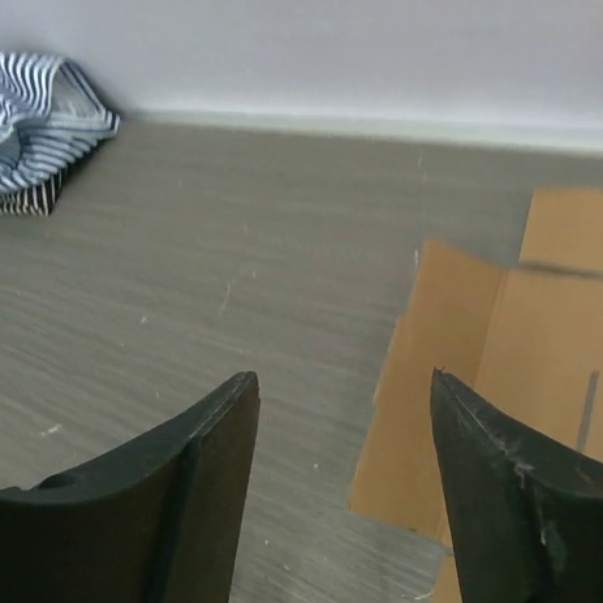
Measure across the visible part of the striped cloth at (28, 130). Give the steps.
True span: about 14.2 cm
Edges: (28, 54), (28, 189)
Span in pixels = 189 - 54 = 135 px
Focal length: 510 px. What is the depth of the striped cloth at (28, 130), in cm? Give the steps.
Distance = focal length * true span / span in pixels = 510 * 14.2 / 135 = 53.6 cm
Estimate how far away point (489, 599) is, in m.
0.09
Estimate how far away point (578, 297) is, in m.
0.32
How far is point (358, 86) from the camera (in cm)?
43.0
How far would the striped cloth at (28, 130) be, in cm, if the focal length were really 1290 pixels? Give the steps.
Distance = focal length * true span / span in pixels = 1290 * 14.2 / 135 = 135.7 cm
